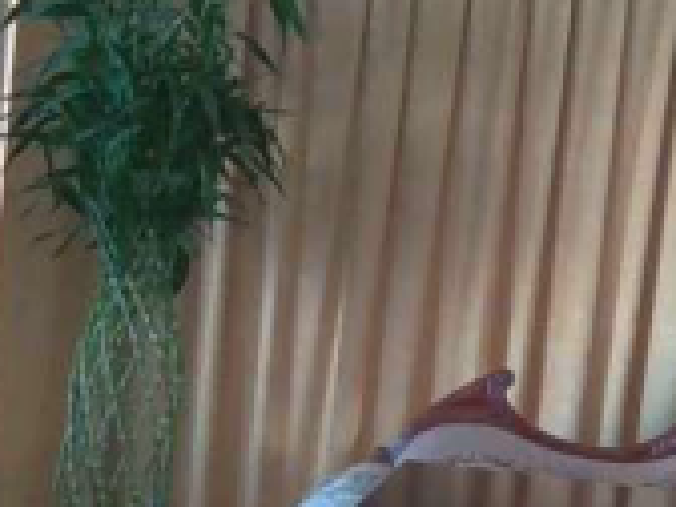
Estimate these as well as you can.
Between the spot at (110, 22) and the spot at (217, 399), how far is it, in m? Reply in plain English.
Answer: Measured point to point, the spot at (217, 399) and the spot at (110, 22) are 1.32 metres apart.
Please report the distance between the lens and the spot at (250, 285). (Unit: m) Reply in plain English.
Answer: The distance between the lens and the spot at (250, 285) is 3.32 metres.
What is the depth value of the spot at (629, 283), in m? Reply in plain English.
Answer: The distance between the camera and the spot at (629, 283) comes out to 3.04 metres.
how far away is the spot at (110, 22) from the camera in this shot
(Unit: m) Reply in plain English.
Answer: Looking through the camera, the spot at (110, 22) is about 2.58 metres away.
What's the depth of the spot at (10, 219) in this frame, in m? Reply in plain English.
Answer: The z-distance from the camera to the spot at (10, 219) is 3.46 metres.
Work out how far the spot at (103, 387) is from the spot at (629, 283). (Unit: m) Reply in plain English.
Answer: Measured point to point, the spot at (103, 387) and the spot at (629, 283) are 1.68 metres apart.
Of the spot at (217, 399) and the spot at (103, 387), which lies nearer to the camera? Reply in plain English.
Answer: Depth-wise, of the spot at (217, 399) and the spot at (103, 387), the nearer is the spot at (103, 387).
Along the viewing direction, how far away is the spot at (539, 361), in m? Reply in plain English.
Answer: The z-distance from the camera to the spot at (539, 361) is 3.09 metres.
